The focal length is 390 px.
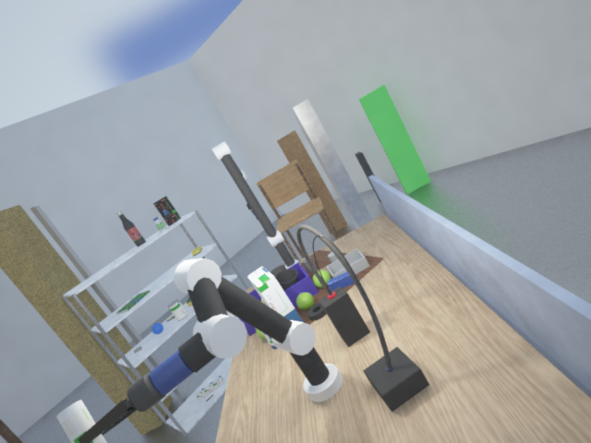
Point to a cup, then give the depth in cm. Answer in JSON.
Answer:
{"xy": [287, 277], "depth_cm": 152.7}

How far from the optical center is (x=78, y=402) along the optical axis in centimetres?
67.9

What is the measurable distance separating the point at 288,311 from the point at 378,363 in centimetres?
43.1

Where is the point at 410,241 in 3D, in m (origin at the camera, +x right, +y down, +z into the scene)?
(0.421, 0.073, 1.429)

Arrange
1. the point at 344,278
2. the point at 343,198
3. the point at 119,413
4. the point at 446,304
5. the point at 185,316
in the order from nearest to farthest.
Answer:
the point at 119,413
the point at 446,304
the point at 344,278
the point at 185,316
the point at 343,198

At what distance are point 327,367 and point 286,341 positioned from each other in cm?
16.3

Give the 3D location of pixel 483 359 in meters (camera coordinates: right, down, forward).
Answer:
(0.381, 0.280, 0.791)

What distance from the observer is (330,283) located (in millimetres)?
1378

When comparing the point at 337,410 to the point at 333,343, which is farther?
the point at 333,343

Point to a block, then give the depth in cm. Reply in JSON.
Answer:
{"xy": [340, 281], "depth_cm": 137.1}

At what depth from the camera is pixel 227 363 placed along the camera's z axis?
2.660m

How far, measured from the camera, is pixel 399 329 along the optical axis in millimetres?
1017

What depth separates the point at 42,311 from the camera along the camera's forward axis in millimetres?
2194

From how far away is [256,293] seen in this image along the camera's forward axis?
5.269 ft

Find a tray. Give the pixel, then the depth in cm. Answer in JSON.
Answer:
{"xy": [351, 258], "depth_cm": 152.3}

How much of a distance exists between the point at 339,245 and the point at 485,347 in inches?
38.87

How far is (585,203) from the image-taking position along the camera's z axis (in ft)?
7.037

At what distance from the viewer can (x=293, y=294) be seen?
4.706 ft

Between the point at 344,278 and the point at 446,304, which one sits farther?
the point at 344,278

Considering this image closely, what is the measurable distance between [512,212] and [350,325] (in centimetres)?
189.9
